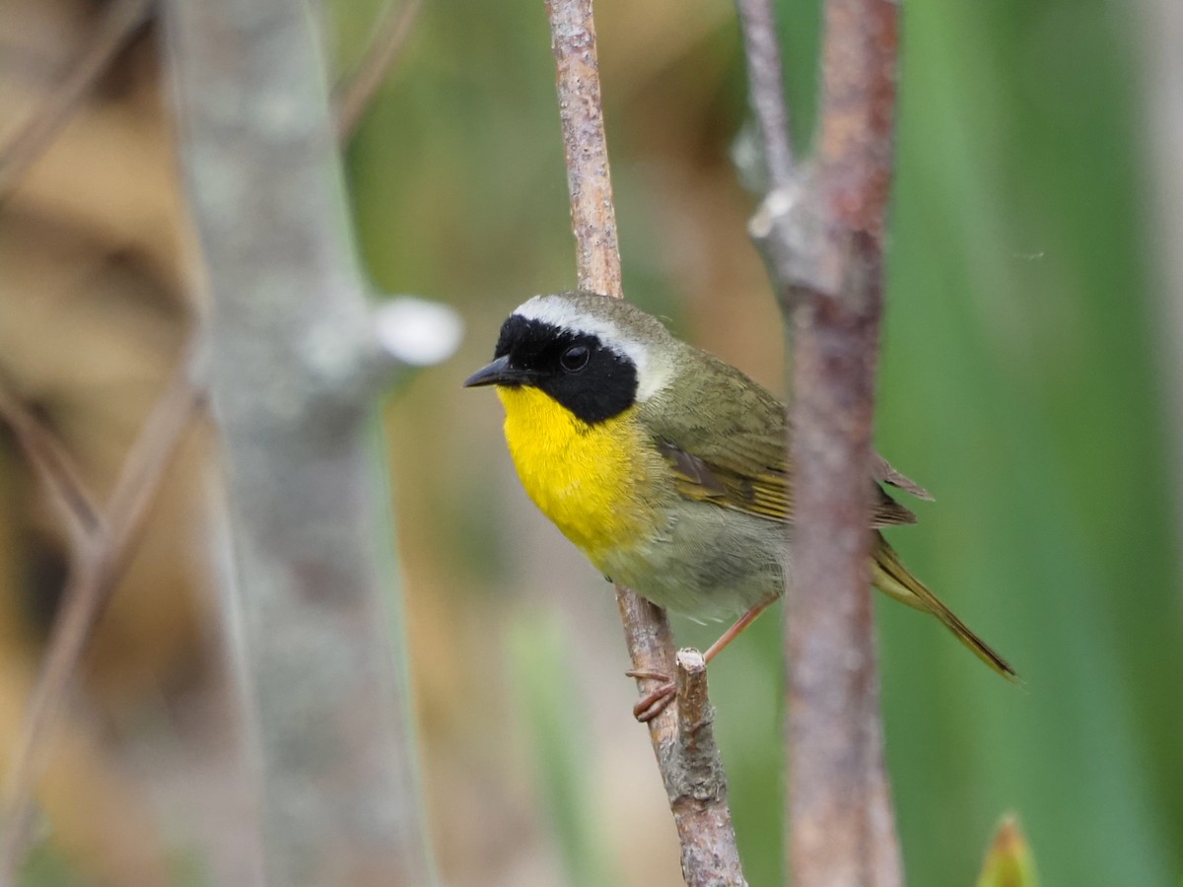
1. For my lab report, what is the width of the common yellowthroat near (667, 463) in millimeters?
40 mm.
